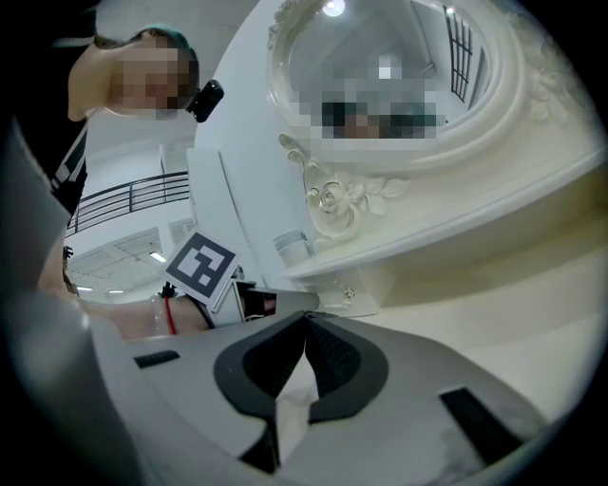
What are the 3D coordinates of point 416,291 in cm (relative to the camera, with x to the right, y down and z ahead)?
(15.2, 7.2, 16.0)

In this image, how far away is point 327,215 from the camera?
0.314m

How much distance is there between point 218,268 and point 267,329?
82 mm

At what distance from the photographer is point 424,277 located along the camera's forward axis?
0.172 metres

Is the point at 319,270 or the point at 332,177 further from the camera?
the point at 332,177

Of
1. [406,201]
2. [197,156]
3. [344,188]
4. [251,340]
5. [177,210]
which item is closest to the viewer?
[251,340]

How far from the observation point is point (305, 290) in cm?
23.5

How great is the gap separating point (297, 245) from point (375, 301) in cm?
24.8

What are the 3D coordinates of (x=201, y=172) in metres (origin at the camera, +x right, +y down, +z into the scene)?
(-0.734, -0.479, 0.837)

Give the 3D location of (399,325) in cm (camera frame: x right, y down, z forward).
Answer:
(10.4, 9.5, 12.7)

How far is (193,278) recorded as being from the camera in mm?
109

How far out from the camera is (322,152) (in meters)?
0.264

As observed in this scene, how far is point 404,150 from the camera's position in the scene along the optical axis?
162 millimetres

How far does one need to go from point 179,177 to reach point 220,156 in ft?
9.840

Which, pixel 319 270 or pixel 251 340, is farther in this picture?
pixel 319 270

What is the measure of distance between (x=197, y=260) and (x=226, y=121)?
1139mm

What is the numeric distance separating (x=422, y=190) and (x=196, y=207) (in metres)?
1.046

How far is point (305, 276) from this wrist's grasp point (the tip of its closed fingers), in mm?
98

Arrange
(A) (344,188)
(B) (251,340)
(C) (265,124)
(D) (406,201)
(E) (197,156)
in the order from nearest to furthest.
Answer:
(B) (251,340), (D) (406,201), (A) (344,188), (C) (265,124), (E) (197,156)

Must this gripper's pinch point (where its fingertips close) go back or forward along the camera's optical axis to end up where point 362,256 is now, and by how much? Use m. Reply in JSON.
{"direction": "forward", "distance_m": 0.030}

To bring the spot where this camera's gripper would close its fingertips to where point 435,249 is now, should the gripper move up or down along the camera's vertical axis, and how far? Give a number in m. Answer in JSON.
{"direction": "up", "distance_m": 0.040}

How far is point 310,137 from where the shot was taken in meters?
0.270

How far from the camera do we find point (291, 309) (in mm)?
168

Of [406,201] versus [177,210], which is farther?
[177,210]

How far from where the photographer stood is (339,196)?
0.866 ft

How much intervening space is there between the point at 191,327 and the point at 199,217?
2.884ft

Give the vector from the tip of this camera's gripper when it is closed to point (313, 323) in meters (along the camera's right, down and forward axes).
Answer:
(0.013, 0.005, -0.016)
